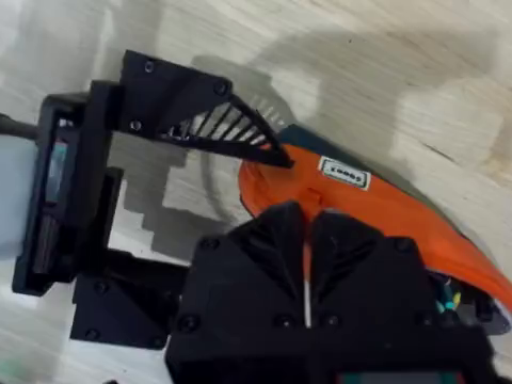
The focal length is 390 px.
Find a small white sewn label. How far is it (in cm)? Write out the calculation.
Location: (335, 170)
Endpoints: (318, 163), (370, 182)
Apparent size = √((370 - 318)² + (182 - 163)²) = 55 px
Real size ≈ 3.3 cm
Depth = focal length · real size / apparent size = 390 · 3.3 / 55 = 23.4 cm
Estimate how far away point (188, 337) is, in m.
0.117
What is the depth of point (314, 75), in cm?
29.3
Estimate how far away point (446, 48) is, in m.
0.287
